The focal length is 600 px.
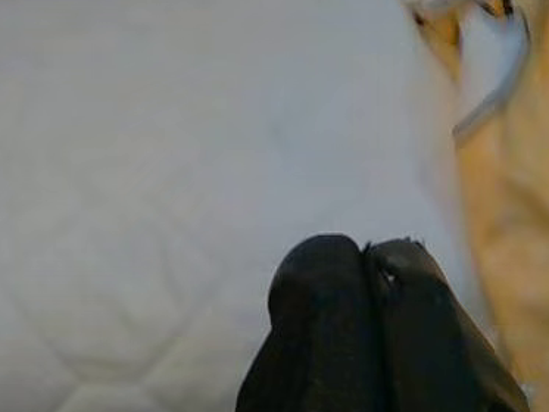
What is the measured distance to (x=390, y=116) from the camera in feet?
1.436

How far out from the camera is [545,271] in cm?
33.1

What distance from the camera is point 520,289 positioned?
1.080 ft

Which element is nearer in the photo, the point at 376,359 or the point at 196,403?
the point at 376,359

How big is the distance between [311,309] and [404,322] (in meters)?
0.011

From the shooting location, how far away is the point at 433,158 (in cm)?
40.1

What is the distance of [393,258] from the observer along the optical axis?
0.281 feet

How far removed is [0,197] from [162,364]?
18.9 cm

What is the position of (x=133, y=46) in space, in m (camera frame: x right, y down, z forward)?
(-0.136, -0.155, 0.595)

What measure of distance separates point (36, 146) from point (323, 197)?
0.245m

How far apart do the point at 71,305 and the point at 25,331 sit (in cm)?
3.1

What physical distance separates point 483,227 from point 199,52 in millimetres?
327

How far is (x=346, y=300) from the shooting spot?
7.3 centimetres

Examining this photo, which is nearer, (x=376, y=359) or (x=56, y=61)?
(x=376, y=359)

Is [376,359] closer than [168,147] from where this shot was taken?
Yes

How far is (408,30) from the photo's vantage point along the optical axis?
0.523m

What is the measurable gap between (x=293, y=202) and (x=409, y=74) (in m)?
0.161

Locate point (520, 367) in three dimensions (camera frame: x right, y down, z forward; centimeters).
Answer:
(13.6, 8.9, 32.1)

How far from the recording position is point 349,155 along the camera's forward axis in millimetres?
417

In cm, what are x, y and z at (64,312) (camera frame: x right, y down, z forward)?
(-12.8, 6.6, 37.3)

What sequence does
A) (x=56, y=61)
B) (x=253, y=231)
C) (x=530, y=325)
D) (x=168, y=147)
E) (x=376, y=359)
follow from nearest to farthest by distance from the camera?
1. (x=376, y=359)
2. (x=530, y=325)
3. (x=253, y=231)
4. (x=168, y=147)
5. (x=56, y=61)

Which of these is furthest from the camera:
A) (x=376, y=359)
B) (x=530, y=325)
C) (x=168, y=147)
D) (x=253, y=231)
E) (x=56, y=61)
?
(x=56, y=61)

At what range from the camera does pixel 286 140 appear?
44.0cm
